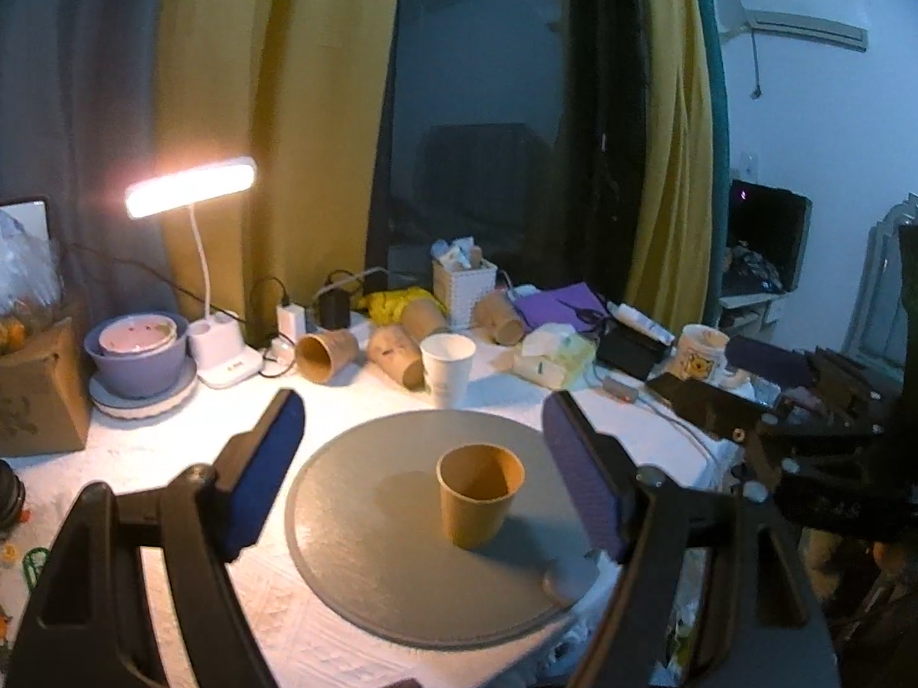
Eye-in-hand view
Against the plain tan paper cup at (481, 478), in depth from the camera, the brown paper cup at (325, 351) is farther.
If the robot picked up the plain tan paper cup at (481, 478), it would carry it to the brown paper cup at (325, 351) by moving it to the left in the frame.
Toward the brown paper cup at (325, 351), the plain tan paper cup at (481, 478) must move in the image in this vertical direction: up.
